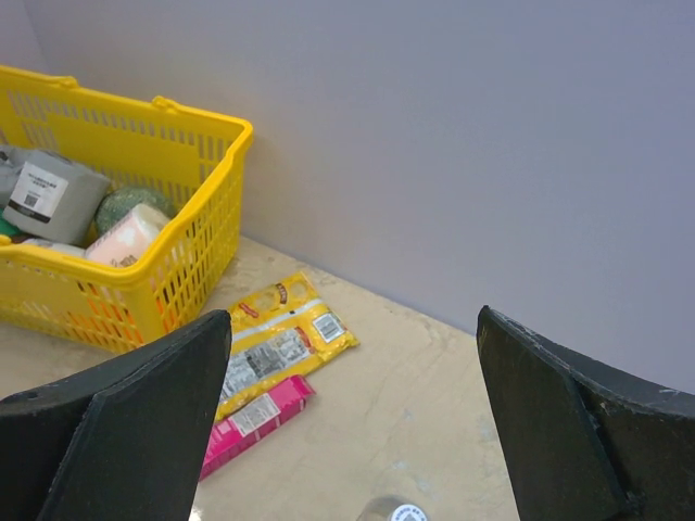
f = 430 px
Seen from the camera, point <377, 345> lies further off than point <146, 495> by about 57.7 centimetres.
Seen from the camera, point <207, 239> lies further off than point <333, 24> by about 9.8 centimetres.
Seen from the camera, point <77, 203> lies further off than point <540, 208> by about 9.4 centimetres.
